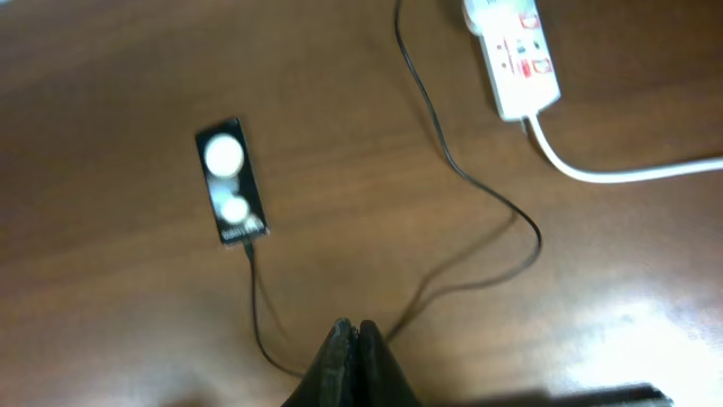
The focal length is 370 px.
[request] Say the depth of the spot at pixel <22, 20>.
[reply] The range from the camera to the spot at pixel <22, 20> is 23.1 in.
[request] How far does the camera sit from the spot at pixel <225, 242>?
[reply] In camera coordinates, the spot at pixel <225, 242> has a depth of 19.3 in.
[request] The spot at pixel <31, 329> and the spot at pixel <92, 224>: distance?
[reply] The straight-line distance between the spot at pixel <31, 329> and the spot at pixel <92, 224> is 7.3 in.
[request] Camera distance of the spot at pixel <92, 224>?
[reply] The depth at the spot at pixel <92, 224> is 21.1 in.
